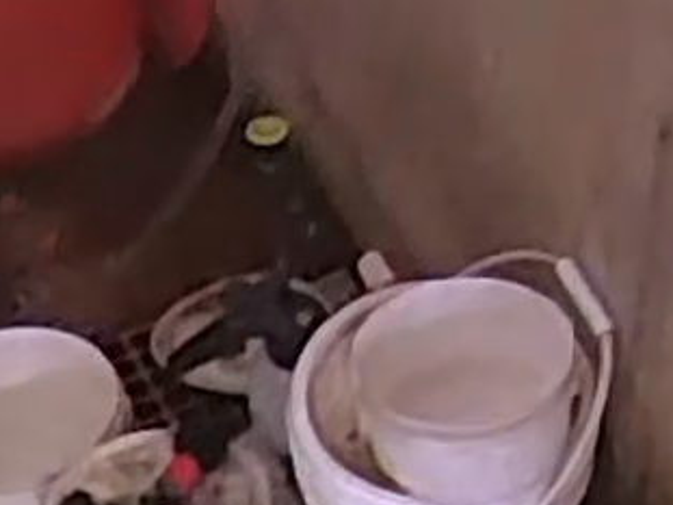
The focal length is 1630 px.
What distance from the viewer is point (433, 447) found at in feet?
4.586

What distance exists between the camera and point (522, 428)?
1.388 metres

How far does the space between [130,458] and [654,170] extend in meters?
0.715

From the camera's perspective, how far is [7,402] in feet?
6.177

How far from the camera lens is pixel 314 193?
225.2 cm

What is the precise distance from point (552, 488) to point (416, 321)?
19.9 centimetres

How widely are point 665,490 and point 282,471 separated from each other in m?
0.440

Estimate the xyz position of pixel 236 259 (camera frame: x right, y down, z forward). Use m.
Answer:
(-0.134, 0.010, 2.277)

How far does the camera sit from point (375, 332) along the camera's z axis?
148.6cm

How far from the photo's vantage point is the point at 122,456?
1.771 meters

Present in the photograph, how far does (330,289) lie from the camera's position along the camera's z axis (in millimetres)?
2144

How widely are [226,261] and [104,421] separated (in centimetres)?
42.3

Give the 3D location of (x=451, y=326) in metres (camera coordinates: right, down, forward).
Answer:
(0.105, 0.067, 1.499)

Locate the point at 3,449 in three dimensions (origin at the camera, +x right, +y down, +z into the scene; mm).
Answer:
(-366, 219, 1860)

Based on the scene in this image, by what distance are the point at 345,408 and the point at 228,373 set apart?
1.671ft

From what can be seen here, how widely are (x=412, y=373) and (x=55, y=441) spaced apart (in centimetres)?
58.7

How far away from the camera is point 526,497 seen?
1.435m

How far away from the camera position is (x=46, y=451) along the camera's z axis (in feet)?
6.158
